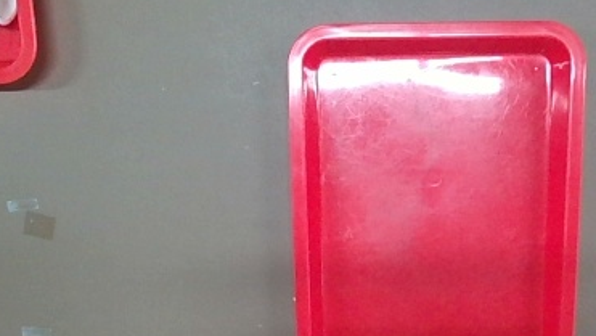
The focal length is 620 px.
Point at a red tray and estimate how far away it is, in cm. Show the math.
Location: (437, 132)
Edge pixels: (293, 202), (579, 202)
Span in pixels = 579 − 293 = 286 px
True span ≈ 26.1 cm
Distance = focal length × true span ÷ span in pixels = 620 × 26.1 ÷ 286 = 56.6 cm
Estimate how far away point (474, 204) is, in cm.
59.7
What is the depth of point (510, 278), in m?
0.609
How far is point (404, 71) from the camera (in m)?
0.575
